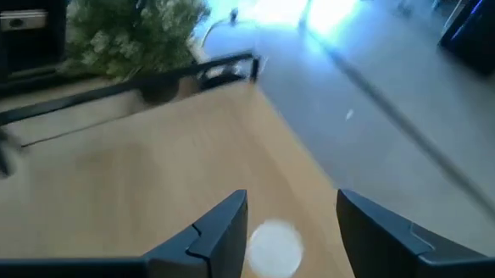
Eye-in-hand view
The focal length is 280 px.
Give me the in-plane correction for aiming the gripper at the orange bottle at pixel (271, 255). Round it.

1 cm left, 3 cm down.

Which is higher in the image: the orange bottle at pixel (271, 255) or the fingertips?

The fingertips.

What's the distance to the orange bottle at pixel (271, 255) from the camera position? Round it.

13 cm.

